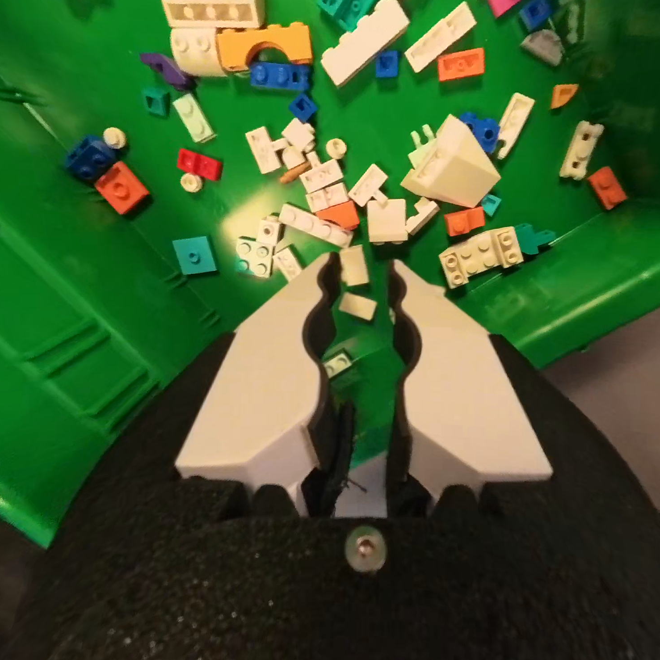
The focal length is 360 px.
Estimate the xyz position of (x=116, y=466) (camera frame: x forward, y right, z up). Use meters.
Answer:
(0.070, -0.037, -0.024)

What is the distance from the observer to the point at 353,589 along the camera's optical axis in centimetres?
4.9

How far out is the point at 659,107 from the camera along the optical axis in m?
0.10

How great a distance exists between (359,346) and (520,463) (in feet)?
0.39

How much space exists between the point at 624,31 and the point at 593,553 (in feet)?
0.45

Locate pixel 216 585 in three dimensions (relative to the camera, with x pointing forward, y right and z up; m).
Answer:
(0.051, -0.014, -0.032)

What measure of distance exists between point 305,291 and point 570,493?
81mm

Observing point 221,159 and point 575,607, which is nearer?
point 575,607

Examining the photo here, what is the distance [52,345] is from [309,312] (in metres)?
0.08

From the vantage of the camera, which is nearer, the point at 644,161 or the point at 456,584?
the point at 456,584

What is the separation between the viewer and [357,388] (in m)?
0.17

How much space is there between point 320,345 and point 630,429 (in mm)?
190

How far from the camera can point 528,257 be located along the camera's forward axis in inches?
5.91

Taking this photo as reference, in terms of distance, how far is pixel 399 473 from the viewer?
185 mm

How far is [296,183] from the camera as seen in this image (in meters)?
0.15

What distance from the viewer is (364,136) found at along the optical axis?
13.8 centimetres

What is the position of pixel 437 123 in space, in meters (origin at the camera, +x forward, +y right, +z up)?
(0.132, 0.043, 0.082)

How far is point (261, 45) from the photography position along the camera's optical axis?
0.12 metres

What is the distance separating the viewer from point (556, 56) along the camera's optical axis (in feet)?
0.38

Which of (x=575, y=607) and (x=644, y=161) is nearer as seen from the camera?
(x=575, y=607)

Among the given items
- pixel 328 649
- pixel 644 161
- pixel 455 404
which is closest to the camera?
pixel 328 649

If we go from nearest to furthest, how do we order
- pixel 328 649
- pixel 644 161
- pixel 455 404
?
pixel 328 649 → pixel 455 404 → pixel 644 161

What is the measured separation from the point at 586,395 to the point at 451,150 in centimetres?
14.7
